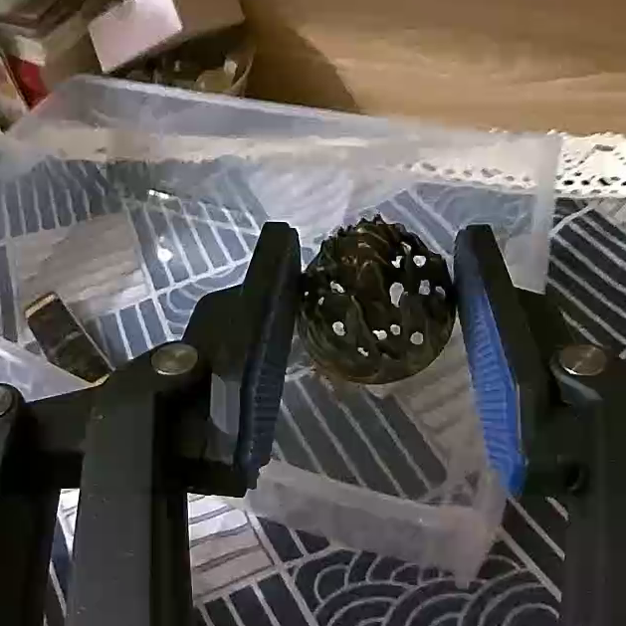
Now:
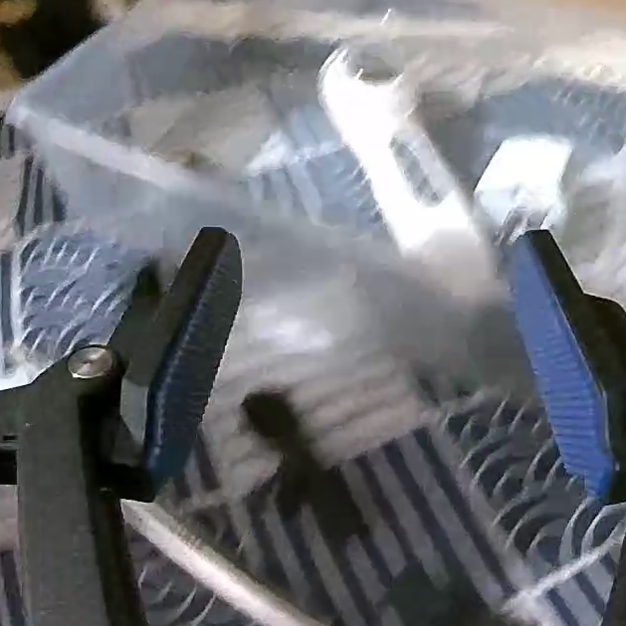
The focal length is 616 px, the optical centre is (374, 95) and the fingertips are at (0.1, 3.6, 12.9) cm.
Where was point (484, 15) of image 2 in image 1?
[349, 126]
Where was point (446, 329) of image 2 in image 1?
[299, 484]
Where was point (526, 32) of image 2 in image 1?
[397, 138]
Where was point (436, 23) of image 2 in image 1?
[301, 138]
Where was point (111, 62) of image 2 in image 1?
out of view
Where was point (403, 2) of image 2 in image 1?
[265, 119]
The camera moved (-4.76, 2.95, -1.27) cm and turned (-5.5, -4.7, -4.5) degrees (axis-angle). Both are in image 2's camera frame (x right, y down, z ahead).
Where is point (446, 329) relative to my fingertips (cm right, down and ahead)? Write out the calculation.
Same point in image 1: (299, 484)
Lens distortion: too large to triangulate
Estimated depth ~ 18.1 cm
Right of the camera ~ 2.2 cm
Down from the camera ~ 7.3 cm
From the fingertips = (right, down, depth) - fingertips = (2.2, 7.3, 18.1) - (0.1, 3.6, 12.9) = (2.1, 3.7, 5.2) cm
Between the fingers? no
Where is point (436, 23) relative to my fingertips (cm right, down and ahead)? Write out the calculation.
Same point in image 1: (301, 138)
Lens distortion: small
Corrected for the turn = (301, 138) rotated by (5.5, 4.7, 4.5) degrees = (351, 75)
Shift in x = 351 - 436 = -85 px
Pixels from centre = 351 - 374 = -23 px
Depth = (focal length * move right - pixels from centre * move ahead) / shift = (616 * (-4.76) - (-23) * (-1.27)) / (-85) = (-2932.16 - 29.21) / (-85) = -2961.37 / (-85) = 34.8 cm
Right of the camera = (x - centre x) * depth / focal length = (436 - 374) * 34.8 / 616 = 3.5 cm
Down from the camera = (y - centre y) * depth / focal length = (23 - 95) * 34.8 / 616 = -4.1 cm
From the fingertips = (right, down, depth) - fingertips = (3.5, -4.1, 34.8) - (0.1, 3.6, 12.9) = (3.4, -7.7, 21.9) cm
Between the fingers? no
